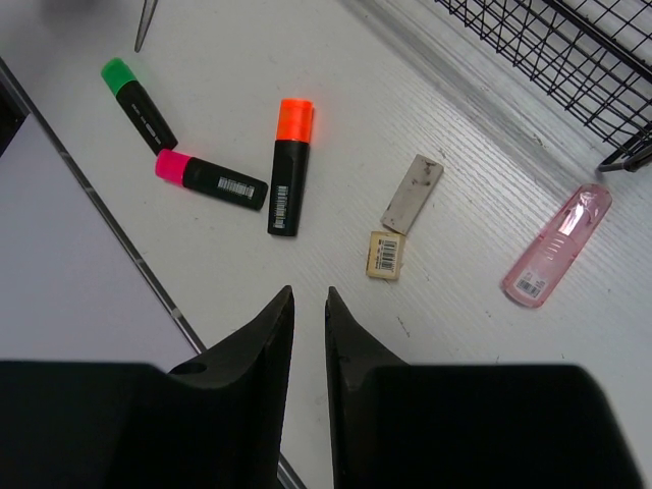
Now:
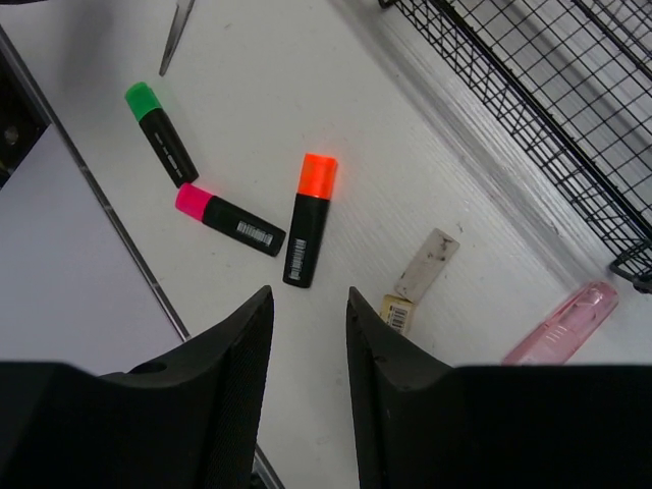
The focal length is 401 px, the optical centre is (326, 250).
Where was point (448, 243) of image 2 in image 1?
[432, 167]
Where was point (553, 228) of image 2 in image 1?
[536, 140]
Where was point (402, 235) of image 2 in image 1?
[385, 170]
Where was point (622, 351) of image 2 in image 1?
[623, 254]
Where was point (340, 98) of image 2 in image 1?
[312, 46]
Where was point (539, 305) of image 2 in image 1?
[531, 219]
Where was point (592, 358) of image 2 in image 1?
[593, 265]
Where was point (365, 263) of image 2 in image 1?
[350, 203]
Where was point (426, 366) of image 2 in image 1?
on the gripper
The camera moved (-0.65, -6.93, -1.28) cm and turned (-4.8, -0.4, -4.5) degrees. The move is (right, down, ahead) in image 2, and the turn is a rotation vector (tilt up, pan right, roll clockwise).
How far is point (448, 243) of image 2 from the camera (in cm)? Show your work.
Same point in image 1: (432, 167)
Lens distortion: small
Corrected for the turn = (432, 167) rotated by (4.8, 0.4, 4.5) degrees = (445, 140)
Parallax in y = 140 - 243 = -103 px
Pixels from centre = 140 - 250 = -110 px
Depth = (focal length * move down - pixels from centre * move ahead) / parallax = (401 * (-6.93) - (-110) * (-1.28)) / (-103) = (-2778.93 - 140.8) / (-103) = -2919.73 / (-103) = 28.3 cm
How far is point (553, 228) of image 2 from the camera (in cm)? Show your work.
Same point in image 1: (536, 140)
Lens distortion: small
Corrected for the turn = (536, 140) rotated by (4.8, 0.4, 4.5) degrees = (555, 120)
Parallax in y = 120 - 228 = -108 px
Pixels from centre = 120 - 250 = -130 px
Depth = (focal length * move down - pixels from centre * move ahead) / parallax = (401 * (-6.93) - (-130) * (-1.28)) / (-108) = (-2778.93 - 166.4) / (-108) = -2945.33 / (-108) = 27.3 cm
